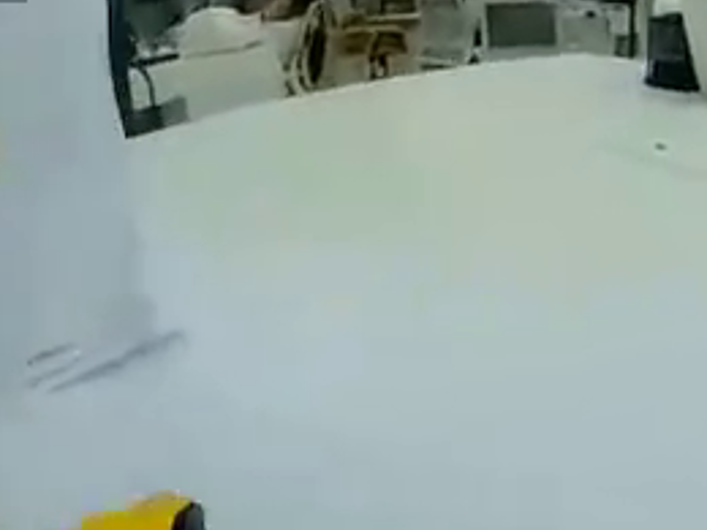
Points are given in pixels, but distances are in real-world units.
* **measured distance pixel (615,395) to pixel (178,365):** 15.7 cm.
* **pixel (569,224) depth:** 28.2 cm.
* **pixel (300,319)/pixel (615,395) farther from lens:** Pixel (300,319).
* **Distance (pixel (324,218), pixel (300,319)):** 10.9 cm.
